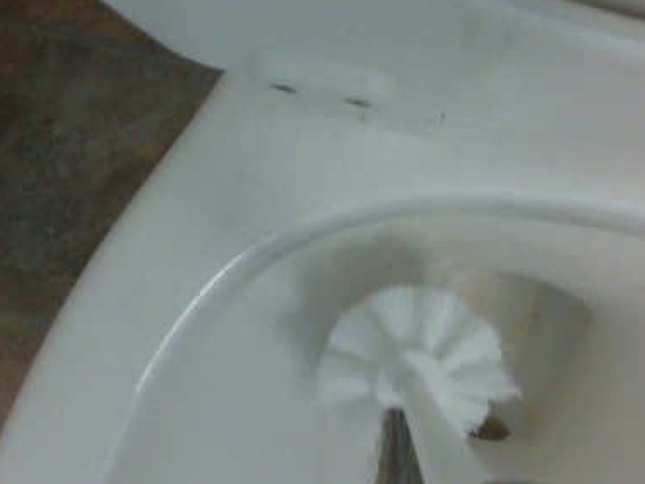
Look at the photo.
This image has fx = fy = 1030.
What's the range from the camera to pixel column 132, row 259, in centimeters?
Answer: 27.1
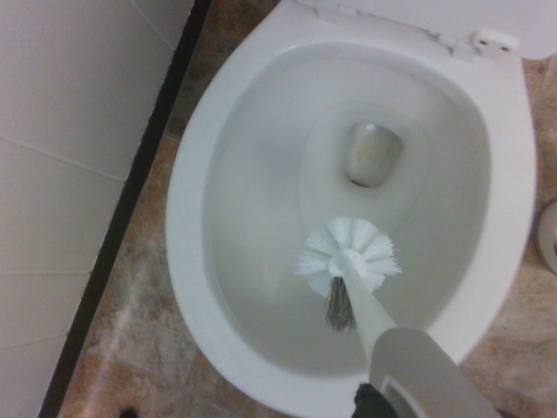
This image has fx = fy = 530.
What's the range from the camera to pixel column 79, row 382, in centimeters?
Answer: 96.4
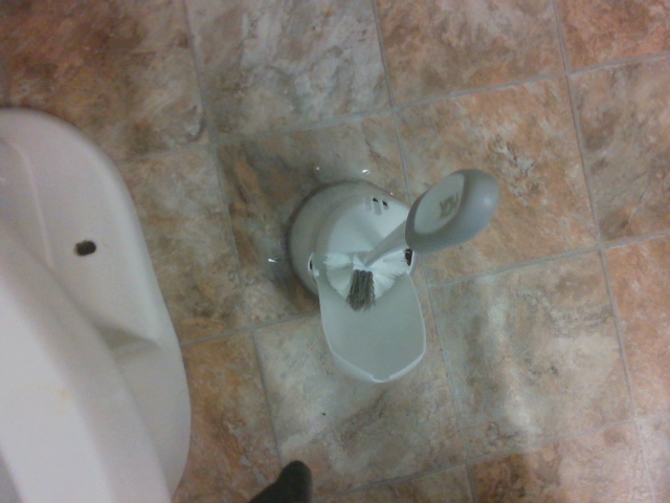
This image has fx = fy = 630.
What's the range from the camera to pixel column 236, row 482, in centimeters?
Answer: 67.6
